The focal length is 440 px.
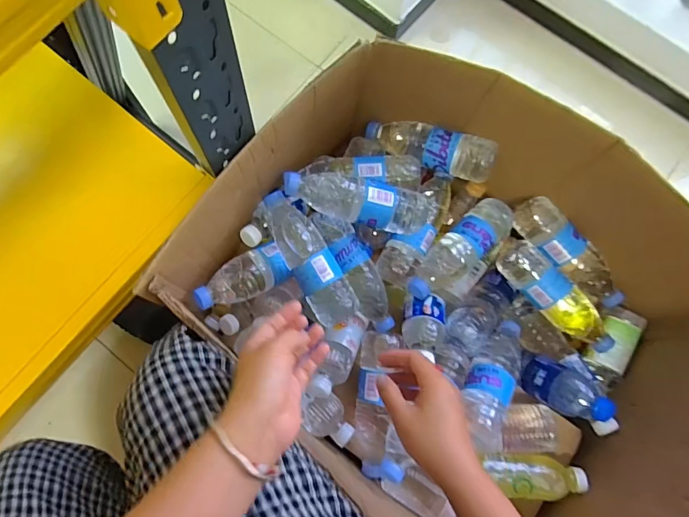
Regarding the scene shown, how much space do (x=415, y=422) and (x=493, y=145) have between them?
450mm

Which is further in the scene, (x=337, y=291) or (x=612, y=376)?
(x=612, y=376)

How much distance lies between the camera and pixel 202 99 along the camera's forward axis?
1.356ft

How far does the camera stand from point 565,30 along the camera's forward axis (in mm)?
1159

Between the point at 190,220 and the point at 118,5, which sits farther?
the point at 190,220

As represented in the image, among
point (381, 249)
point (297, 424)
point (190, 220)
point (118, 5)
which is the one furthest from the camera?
point (381, 249)

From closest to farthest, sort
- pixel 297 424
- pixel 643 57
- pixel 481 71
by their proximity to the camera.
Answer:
pixel 297 424 → pixel 481 71 → pixel 643 57

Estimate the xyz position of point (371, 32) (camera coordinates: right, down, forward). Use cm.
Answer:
(6.4, -57.1, 112.5)

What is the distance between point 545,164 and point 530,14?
27.21 inches

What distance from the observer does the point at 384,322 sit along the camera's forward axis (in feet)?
2.238

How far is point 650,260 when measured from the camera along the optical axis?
682 mm

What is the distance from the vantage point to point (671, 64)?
3.501ft

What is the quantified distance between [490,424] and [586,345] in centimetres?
27.4

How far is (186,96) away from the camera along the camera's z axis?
39.1 centimetres

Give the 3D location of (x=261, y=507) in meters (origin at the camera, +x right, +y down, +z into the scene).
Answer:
(-0.066, 0.196, 0.344)

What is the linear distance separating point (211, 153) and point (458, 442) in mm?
392

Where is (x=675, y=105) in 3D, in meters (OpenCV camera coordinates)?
(0.789, -0.367, 1.131)

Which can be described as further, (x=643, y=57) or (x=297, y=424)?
(x=643, y=57)

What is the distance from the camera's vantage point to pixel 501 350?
0.697 metres

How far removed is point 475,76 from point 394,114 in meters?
0.155

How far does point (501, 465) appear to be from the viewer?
25.28 inches

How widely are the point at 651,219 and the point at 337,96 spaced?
0.460 m

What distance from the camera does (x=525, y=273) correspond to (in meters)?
0.711
